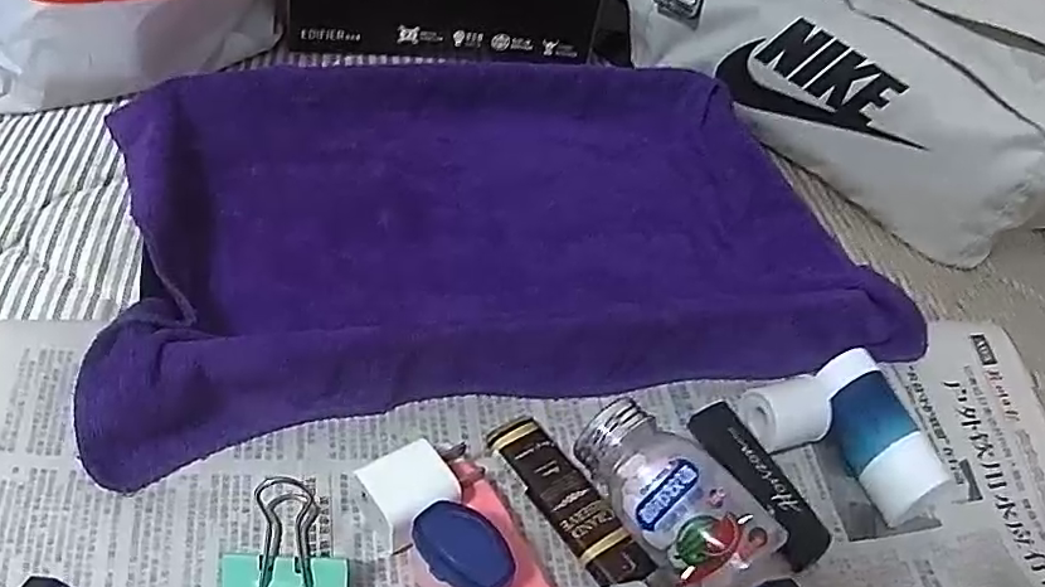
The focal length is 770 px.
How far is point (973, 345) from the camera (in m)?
0.354
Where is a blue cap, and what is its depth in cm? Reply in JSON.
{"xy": [470, 562], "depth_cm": 23.2}
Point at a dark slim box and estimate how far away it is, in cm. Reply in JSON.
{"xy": [572, 504], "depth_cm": 27.5}
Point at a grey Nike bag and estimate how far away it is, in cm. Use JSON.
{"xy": [905, 81], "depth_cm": 37.2}
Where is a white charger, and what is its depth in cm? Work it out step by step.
Location: (404, 498)
Edges: (377, 509), (450, 468)
Span in pixels = √((450 − 377)² + (509 − 468)²) = 84 px
Real span ≈ 2.8 cm
Distance = focal length × real span ÷ span in pixels = 770 × 2.8 ÷ 84 = 25.7 cm
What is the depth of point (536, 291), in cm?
35.1
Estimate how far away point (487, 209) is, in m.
0.389
